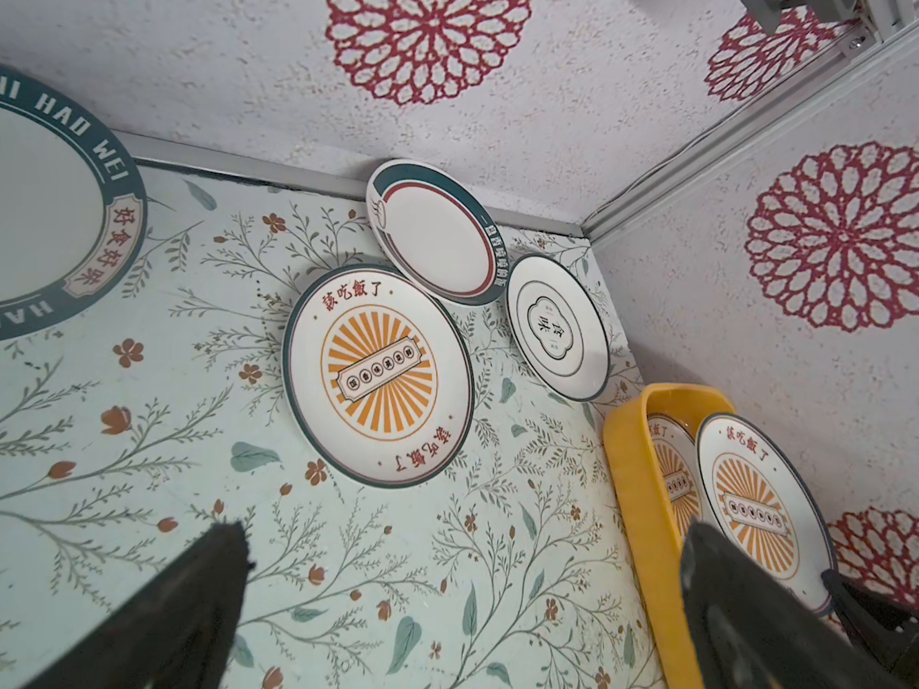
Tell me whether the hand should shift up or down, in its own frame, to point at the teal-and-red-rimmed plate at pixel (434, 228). down
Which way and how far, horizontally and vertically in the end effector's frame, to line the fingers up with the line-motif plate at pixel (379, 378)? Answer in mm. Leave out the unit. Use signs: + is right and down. [-66, 155]
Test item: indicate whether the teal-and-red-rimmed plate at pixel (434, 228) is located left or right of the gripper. left
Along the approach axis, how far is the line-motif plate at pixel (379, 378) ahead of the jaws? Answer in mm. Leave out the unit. 258
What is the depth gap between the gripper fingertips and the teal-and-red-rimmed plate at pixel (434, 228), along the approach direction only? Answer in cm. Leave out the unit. 42.5
